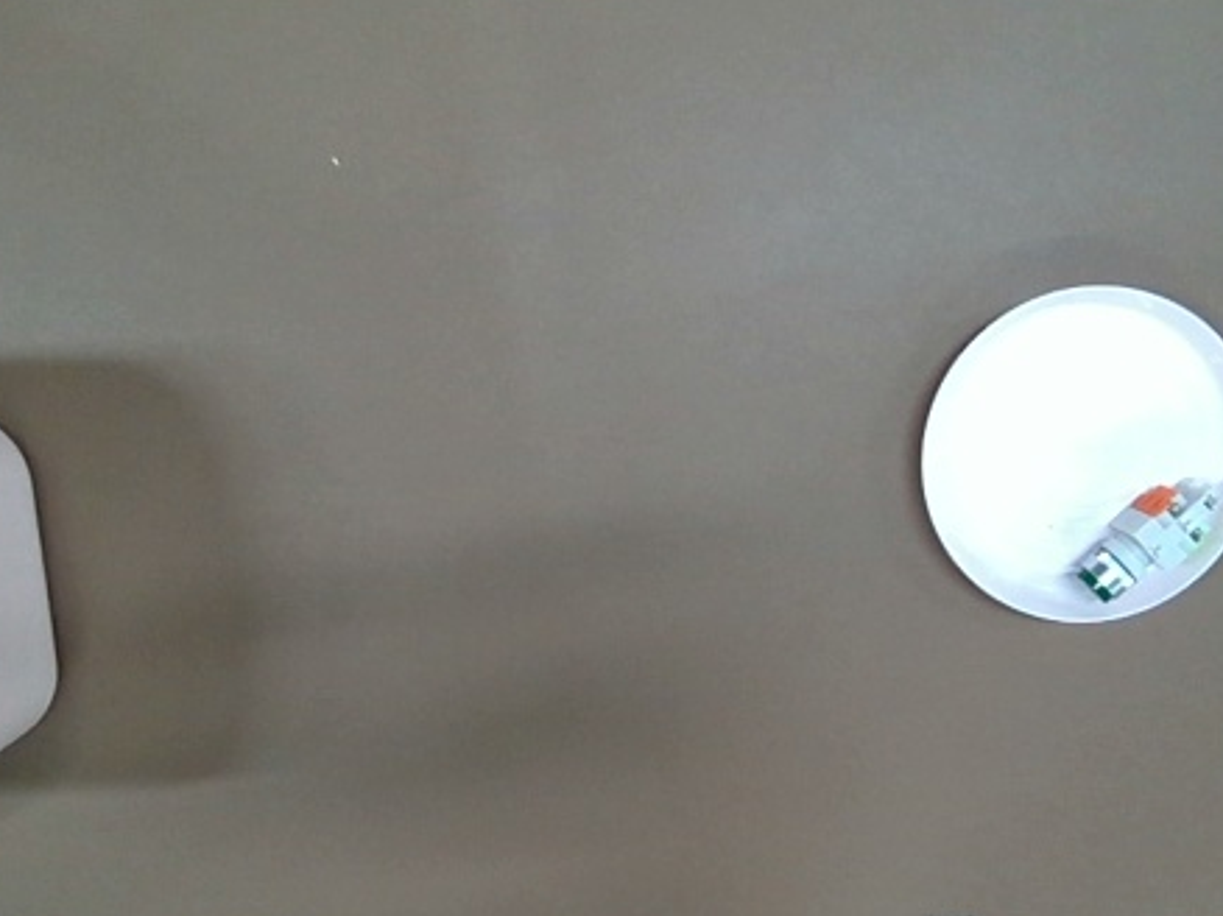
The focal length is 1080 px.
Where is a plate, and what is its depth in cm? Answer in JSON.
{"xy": [1093, 397], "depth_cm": 59.9}
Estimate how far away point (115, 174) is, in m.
0.591
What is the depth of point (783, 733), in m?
0.641
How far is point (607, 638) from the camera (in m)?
0.633
